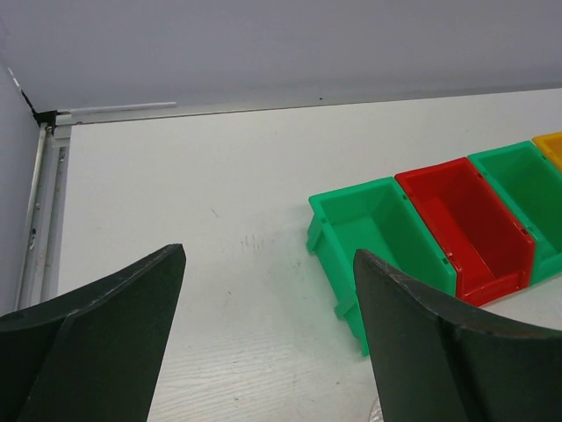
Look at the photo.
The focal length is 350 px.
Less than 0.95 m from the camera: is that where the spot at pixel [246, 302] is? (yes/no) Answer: yes
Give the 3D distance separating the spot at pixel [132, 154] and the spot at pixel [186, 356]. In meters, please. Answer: 0.301
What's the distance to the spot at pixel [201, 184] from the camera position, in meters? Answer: 0.494
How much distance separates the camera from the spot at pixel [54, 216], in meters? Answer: 0.448
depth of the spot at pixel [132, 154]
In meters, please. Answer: 0.507
